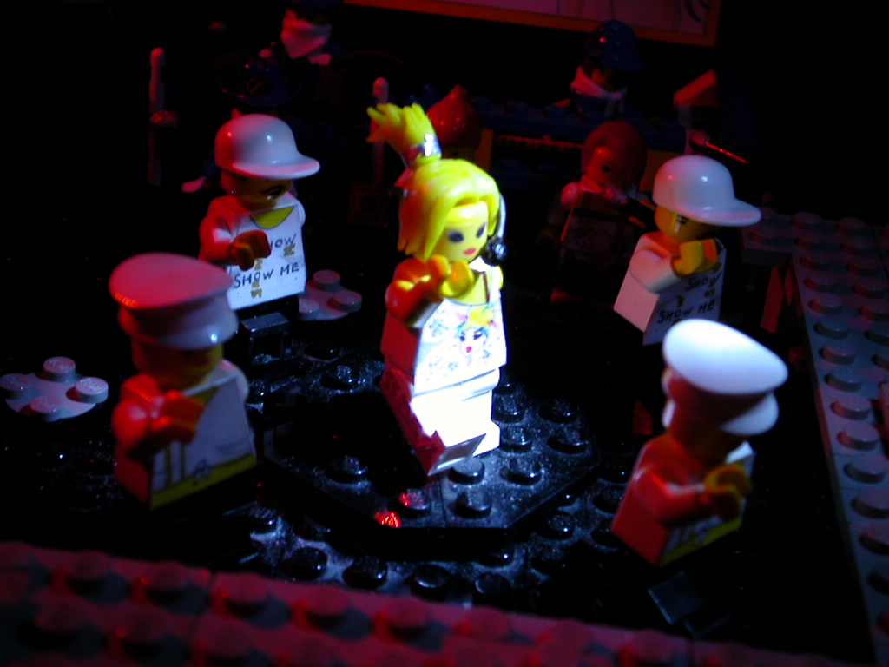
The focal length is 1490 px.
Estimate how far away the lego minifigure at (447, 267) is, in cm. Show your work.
Edges: (419, 105), (435, 475)
True size ≈ 5.1 cm
Apparent size = sqrt((435 - 419)^2 + (475 - 105)^2) = 370 px
Depth = focal length * true size / apparent size = 1490 * 5.1 / 370 = 20.5 cm
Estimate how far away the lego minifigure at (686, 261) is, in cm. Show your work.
Edges: (708, 156), (647, 345)
True size ≈ 3.1 cm
Apparent size = sqrt((708 - 647)^2 + (345 - 156)^2) = 199 px
Depth = focal length * true size / apparent size = 1490 * 3.1 / 199 = 23.2 cm
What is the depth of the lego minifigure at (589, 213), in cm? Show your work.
Edges: (622, 121), (554, 301)
True size ≈ 3.4 cm
Apparent size = sqrt((622 - 554)^2 + (301 - 121)^2) = 192 px
Depth = focal length * true size / apparent size = 1490 * 3.4 / 192 = 26.4 cm
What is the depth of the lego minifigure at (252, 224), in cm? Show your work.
Edges: (262, 113), (240, 310)
True size ≈ 3.0 cm
Apparent size = sqrt((262 - 240)^2 + (310 - 113)^2) = 198 px
Depth = focal length * true size / apparent size = 1490 * 3.0 / 198 = 22.6 cm
